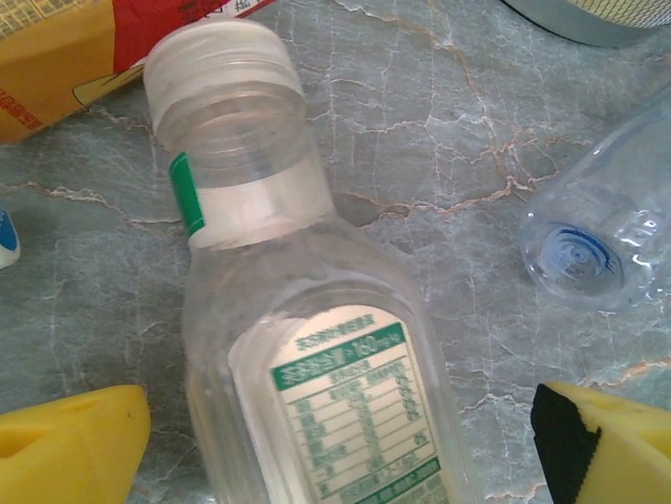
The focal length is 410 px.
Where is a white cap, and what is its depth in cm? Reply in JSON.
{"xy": [213, 53], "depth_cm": 9.4}
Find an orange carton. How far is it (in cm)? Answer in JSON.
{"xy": [68, 51], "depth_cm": 9.0}
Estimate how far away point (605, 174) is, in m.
0.144
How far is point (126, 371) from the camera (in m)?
0.119
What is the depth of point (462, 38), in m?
0.181
